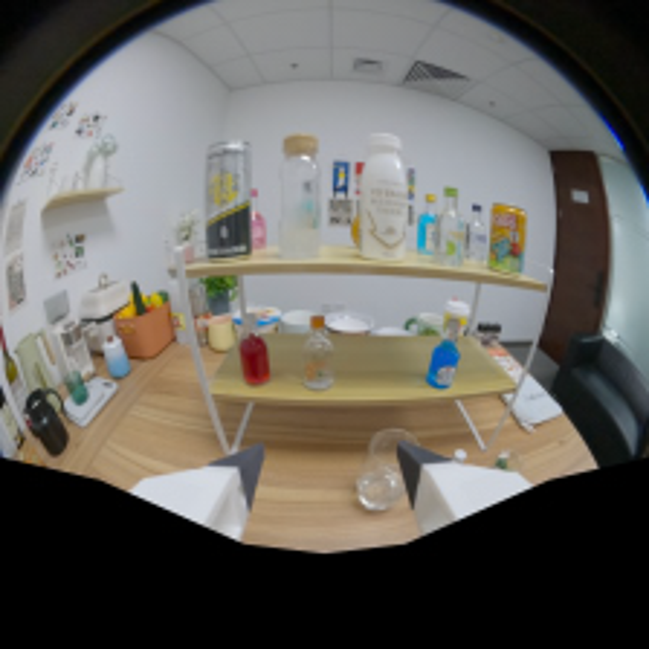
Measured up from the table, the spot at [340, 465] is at 0.000 m.
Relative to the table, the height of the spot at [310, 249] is 0.338 m.
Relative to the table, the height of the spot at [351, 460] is 0.000 m.
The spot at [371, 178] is 0.418 m above the table.
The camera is 0.366 m above the table.
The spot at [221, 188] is 0.410 m above the table.
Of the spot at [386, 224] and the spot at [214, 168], the spot at [214, 168] is higher.
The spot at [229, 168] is 0.433 m above the table.
